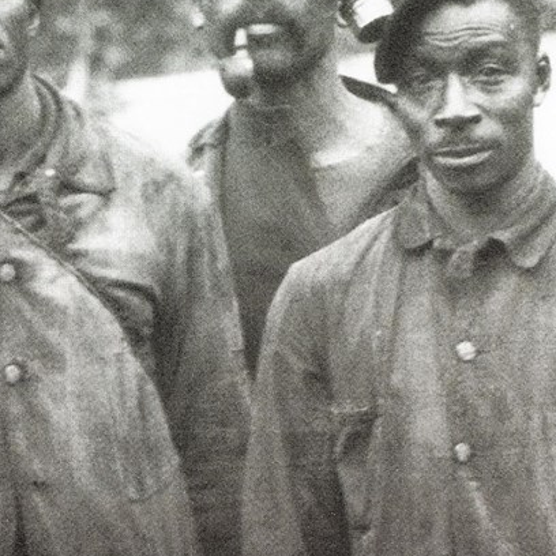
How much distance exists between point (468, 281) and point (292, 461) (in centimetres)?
49

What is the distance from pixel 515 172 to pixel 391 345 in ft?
1.32

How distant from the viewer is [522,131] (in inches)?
150

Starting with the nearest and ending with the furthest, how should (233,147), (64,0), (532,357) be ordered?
(532,357)
(233,147)
(64,0)

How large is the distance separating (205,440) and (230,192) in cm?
72

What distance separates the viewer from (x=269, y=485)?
153 inches

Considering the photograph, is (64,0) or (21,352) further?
(64,0)

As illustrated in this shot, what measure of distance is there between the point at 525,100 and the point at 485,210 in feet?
0.73

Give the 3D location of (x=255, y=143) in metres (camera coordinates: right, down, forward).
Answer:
(-0.05, -0.32, 4.78)

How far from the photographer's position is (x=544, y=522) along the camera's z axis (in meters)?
3.62

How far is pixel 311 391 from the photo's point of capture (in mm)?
3862

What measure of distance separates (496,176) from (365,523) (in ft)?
2.28

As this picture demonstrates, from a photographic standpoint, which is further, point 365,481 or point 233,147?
point 233,147

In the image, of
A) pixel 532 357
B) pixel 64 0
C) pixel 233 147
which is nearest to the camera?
pixel 532 357

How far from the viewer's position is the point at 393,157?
184 inches

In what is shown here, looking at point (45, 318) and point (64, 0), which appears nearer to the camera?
point (45, 318)

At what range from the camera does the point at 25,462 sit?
407 cm

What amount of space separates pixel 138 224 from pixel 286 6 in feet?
2.43

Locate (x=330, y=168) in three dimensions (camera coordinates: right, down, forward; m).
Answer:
(0.12, -0.26, 4.74)

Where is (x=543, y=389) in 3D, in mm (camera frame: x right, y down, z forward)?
(481, 201, 3663)

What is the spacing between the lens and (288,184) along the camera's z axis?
471cm

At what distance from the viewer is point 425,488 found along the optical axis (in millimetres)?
3705

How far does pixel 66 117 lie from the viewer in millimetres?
4329
